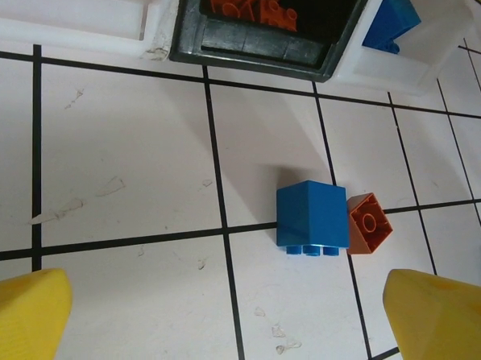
Would moving the gripper right in the camera's view bring it closer to the blue brick @ (312, 207)?
yes
Does the part of the black container @ (329, 1) lie within pixel columns 0 to width / 2?
no
To get the white bin @ (127, 19) out of the picture by the shortest sideways route, do I slide it right or left?
left
